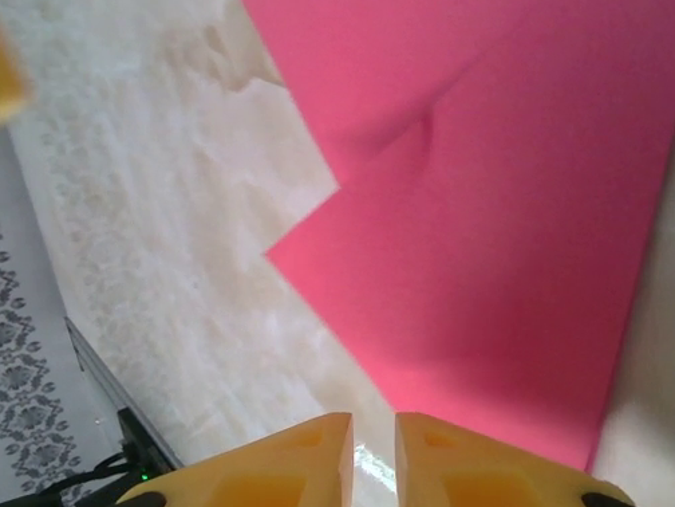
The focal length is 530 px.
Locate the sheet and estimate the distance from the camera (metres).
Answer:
(520, 152), 0.088 metres

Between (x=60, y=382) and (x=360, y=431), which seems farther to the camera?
(x=60, y=382)

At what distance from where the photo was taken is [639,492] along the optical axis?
0.298 feet

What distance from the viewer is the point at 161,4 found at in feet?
0.60

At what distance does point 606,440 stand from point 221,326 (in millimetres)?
172

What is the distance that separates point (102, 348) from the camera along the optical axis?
506mm

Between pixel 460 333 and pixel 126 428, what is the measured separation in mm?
437

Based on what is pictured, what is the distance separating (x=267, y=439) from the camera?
0.08m

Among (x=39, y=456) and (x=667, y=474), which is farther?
(x=39, y=456)

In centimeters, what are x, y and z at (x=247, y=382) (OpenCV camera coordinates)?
(-3.9, 5.6, 23.2)

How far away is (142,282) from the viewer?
317mm

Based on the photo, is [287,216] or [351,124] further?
[287,216]

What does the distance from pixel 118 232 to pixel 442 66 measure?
27.6cm

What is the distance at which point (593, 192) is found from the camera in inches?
3.14

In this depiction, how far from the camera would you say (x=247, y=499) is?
7.3 centimetres

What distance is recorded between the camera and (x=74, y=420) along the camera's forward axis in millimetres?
693

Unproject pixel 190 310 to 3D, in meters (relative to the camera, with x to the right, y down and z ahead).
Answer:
(-0.071, 0.028, 0.262)

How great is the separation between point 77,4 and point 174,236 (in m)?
0.12
